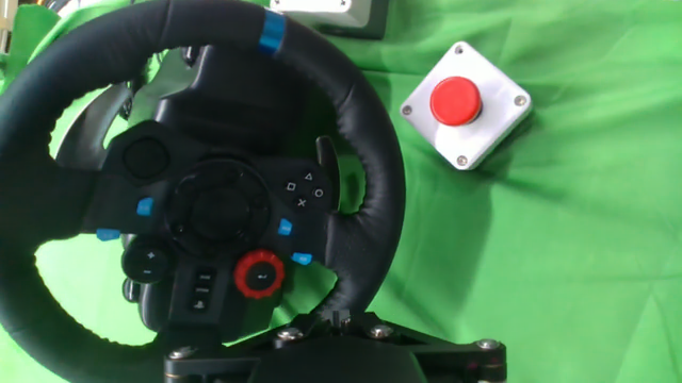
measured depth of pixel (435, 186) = 0.428 meters
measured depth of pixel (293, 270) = 0.475 meters
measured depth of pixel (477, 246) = 0.416 meters
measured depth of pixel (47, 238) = 0.280 meters
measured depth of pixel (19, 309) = 0.277 meters
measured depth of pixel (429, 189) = 0.430 meters
